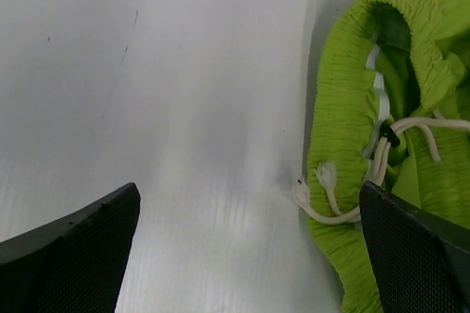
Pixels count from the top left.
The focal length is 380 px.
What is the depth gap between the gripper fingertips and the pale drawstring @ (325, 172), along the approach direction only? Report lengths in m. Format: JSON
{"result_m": 0.081}
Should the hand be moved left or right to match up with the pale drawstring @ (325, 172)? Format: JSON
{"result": "right"}
